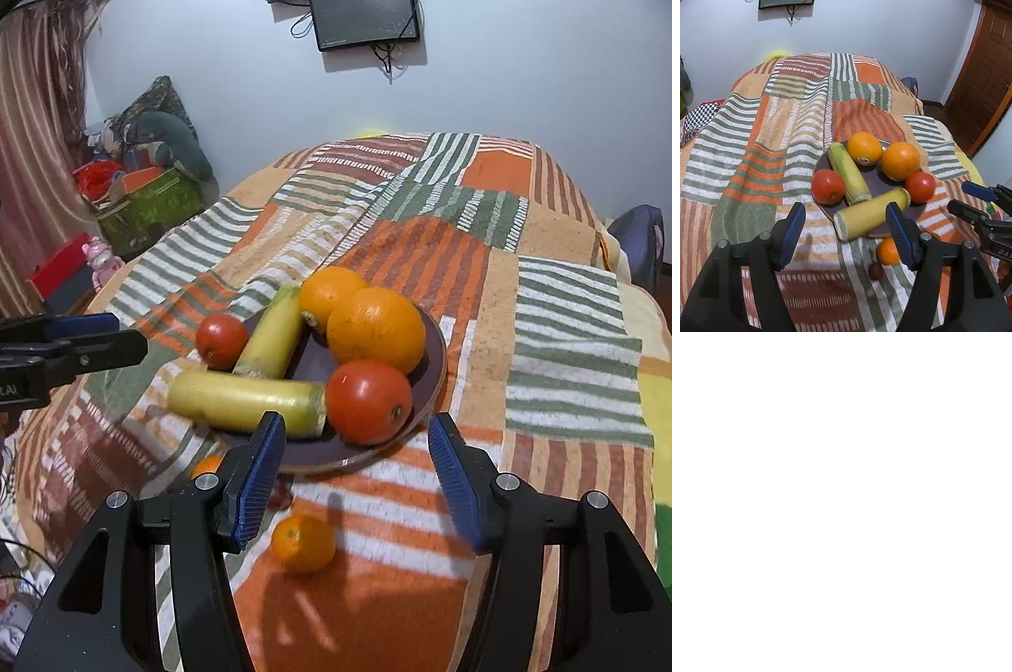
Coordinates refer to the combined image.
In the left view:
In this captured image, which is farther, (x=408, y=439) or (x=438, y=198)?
(x=438, y=198)

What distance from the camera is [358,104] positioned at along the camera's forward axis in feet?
3.47

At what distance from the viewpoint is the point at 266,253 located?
41.4 cm

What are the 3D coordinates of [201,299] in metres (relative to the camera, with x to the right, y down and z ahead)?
(-0.163, -0.044, 0.363)

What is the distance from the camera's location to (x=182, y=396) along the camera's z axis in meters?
0.20

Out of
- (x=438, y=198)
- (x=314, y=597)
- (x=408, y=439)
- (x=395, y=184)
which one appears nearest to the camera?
(x=314, y=597)

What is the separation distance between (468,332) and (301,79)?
1357mm

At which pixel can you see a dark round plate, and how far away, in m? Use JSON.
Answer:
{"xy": [431, 372], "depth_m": 0.209}

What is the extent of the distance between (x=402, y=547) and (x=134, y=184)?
161.5 centimetres

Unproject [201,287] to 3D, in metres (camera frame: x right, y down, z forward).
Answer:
(-0.165, -0.059, 0.365)

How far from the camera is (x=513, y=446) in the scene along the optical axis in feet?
0.54

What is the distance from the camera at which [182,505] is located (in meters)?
0.06

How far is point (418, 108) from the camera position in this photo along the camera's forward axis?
1.00 m

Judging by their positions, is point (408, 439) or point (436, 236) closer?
point (408, 439)

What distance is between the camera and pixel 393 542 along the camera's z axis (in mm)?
146

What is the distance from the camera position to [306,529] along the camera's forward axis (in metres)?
0.14

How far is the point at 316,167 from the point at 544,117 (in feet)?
3.45

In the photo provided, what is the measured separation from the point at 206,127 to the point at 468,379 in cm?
168.7
